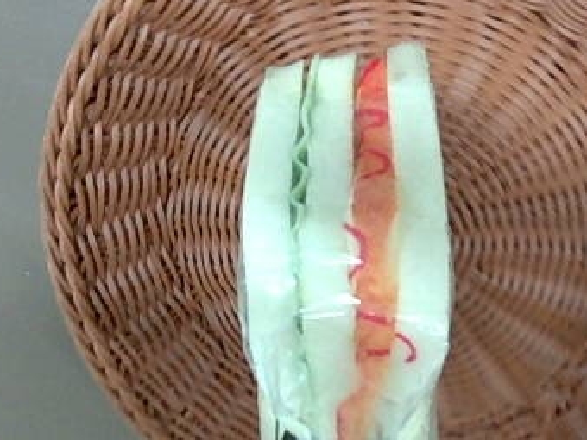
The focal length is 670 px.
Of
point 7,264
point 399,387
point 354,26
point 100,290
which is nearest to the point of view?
point 399,387

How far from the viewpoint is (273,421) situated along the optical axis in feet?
0.470

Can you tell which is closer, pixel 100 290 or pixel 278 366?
pixel 278 366

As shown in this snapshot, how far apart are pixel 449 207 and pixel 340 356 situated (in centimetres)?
16.7

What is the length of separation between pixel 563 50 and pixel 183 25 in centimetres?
15.5

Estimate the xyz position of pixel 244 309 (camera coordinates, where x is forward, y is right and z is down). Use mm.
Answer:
(155, -11, 21)

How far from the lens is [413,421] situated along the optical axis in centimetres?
13.6

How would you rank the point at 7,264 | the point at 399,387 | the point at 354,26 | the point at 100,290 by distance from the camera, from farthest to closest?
1. the point at 7,264
2. the point at 100,290
3. the point at 354,26
4. the point at 399,387

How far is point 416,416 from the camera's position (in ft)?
0.448

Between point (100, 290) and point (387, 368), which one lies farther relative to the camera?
point (100, 290)

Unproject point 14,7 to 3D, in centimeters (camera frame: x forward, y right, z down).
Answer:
(33.8, -12.8, -9.9)

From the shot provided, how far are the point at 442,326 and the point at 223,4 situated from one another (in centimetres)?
18.9

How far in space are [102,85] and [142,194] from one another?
0.189 feet

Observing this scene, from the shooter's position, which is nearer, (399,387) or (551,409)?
(399,387)

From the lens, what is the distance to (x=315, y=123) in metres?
0.172

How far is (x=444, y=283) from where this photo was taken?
5.68 inches

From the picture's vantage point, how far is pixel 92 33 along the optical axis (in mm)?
271

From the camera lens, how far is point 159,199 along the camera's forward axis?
1.077 ft

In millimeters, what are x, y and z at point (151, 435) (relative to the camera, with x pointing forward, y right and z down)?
(319, -65, 100)

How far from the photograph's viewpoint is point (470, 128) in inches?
11.05

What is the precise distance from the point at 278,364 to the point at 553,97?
0.188 metres

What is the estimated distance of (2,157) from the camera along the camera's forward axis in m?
0.362

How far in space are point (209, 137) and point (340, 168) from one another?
0.162 meters
